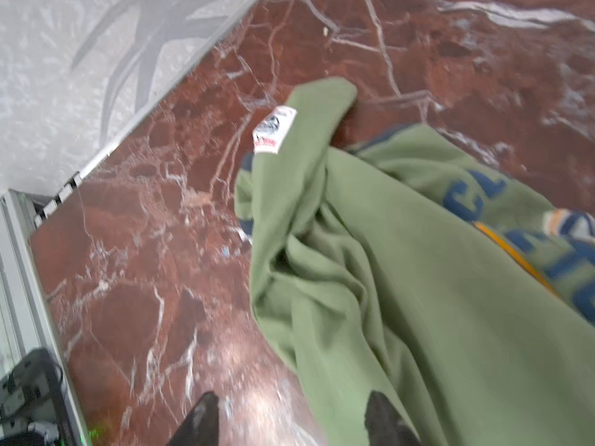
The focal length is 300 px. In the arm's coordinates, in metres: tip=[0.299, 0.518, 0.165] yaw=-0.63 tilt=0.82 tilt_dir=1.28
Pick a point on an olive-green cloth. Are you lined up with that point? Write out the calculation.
Olive-green cloth: at (394, 305)
Spot straight below the gripper: (331, 374)
Gap right in the image ≈ 0.035 m
Gap up in the image ≈ 0.034 m
Image right, in the arm's axes = (cos(yaw), sin(yaw)) = (cos(-0.63), sin(-0.63)) = (0.808, -0.589)
Image up, in the arm's axes = (-sin(yaw), cos(yaw)) = (0.589, 0.808)
Move = gap right × image right + gap up × image up = 0.035 × (0.808, -0.589) + 0.034 × (0.589, 0.808) = (0.048, 0.007) m
New position = tip + move = (0.299, 0.518) + (0.048, 0.007) = (0.347, 0.525) m
Length of the move = √(0.048² + 0.007²) = 0.049 m
Lined up (within 0.02 m)? 0.049 ≥ 0.02, so no
